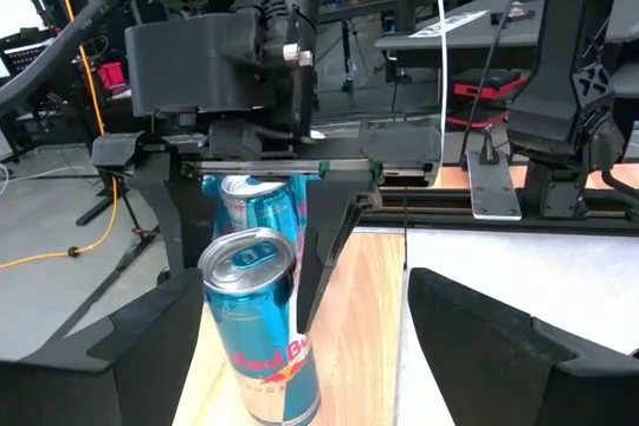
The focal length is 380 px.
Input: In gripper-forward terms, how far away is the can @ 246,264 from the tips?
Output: Still 81 millimeters.
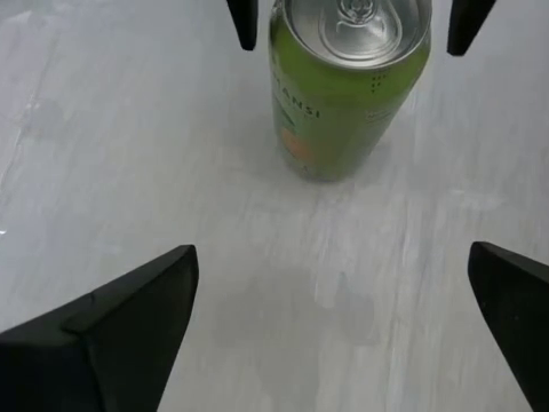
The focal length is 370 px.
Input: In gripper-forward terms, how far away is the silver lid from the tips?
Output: Still 52 millimeters.
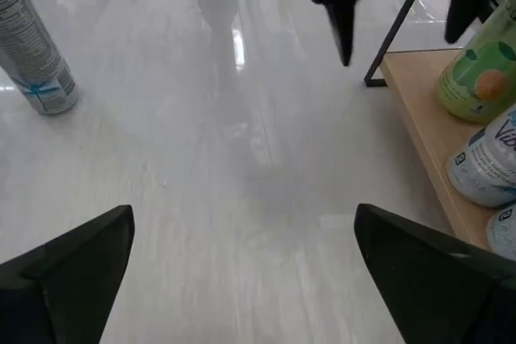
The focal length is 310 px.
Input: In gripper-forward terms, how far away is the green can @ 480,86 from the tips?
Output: Still 180 millimeters.
